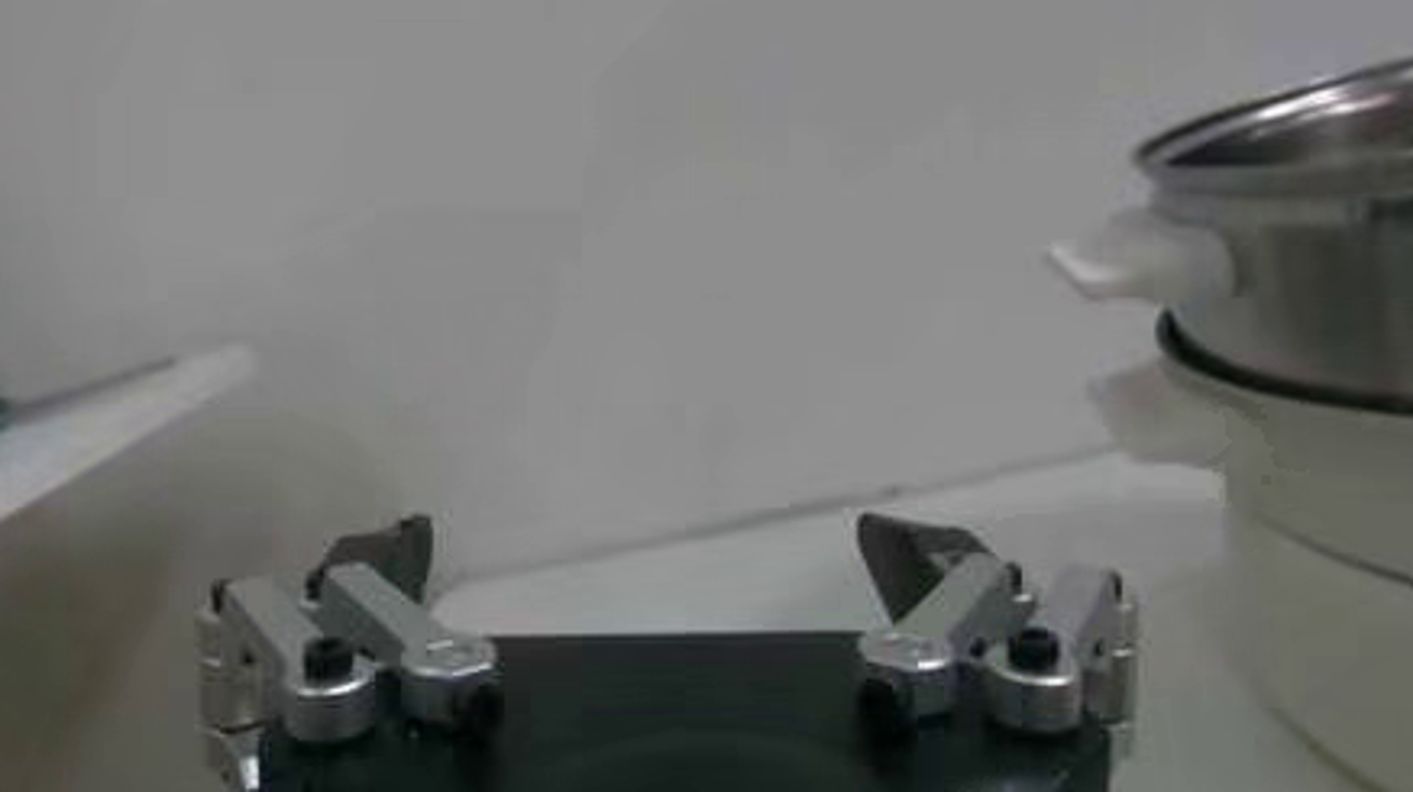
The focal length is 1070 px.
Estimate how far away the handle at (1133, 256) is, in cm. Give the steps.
Real size ≈ 6.2 cm
Edge pixels: (1049, 256), (1230, 256)
Size in pixels = 1230 - 1049 = 181 px
Distance = focal length * real size / size in pixels = 1070 * 6.2 / 181 = 36.7 cm
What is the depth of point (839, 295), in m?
0.705
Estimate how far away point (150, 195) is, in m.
0.772
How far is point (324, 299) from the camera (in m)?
0.763
